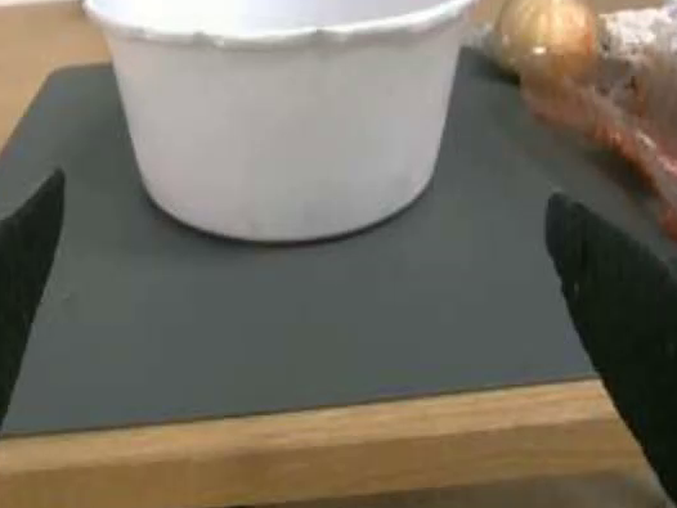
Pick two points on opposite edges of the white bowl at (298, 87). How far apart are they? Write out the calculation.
Physical span: about 17.9 cm
Opposite edges: (119, 99), (455, 78)
Span in pixels = sqrt((455 - 119)^2 + (99 - 78)^2) = 337 px
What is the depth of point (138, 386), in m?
0.261
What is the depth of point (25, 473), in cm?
23.7
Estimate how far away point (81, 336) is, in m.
0.287
